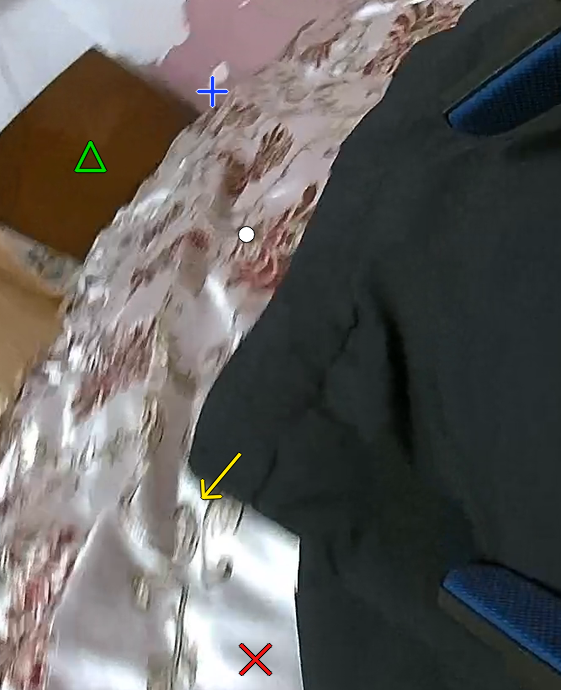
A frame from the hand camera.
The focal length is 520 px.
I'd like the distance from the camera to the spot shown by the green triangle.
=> 131.6cm
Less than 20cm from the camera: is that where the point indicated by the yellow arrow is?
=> no
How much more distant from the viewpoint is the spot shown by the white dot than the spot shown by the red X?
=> 30.6cm
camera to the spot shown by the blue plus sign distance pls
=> 145.8cm
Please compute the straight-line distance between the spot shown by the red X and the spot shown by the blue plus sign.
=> 158.8cm
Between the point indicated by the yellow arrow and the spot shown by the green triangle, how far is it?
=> 132.4cm
